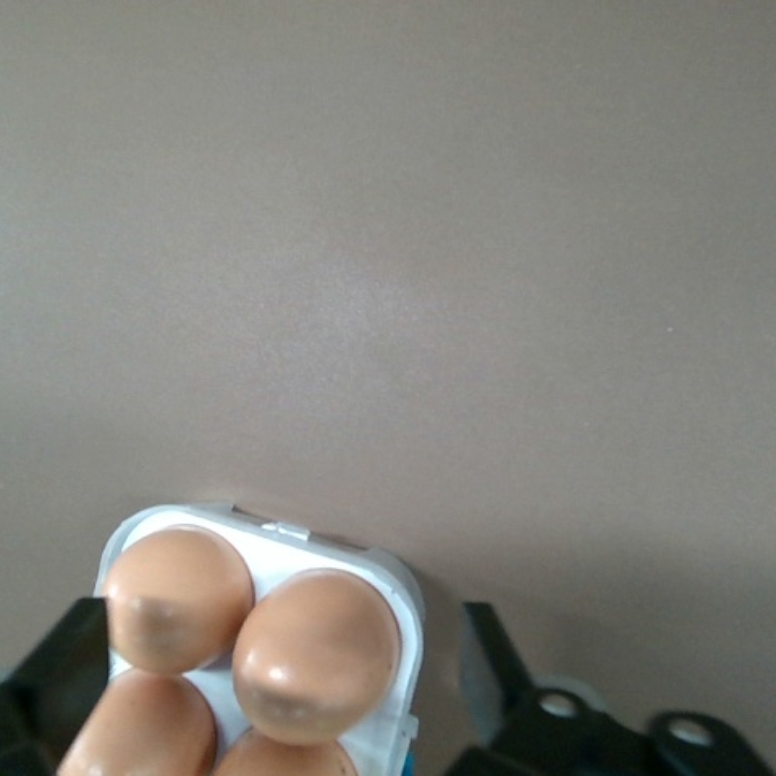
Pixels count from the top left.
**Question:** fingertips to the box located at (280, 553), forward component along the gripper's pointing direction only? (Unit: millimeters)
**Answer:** 27

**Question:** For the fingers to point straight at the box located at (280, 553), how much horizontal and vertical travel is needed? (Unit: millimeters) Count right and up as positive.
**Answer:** [-5, 7]

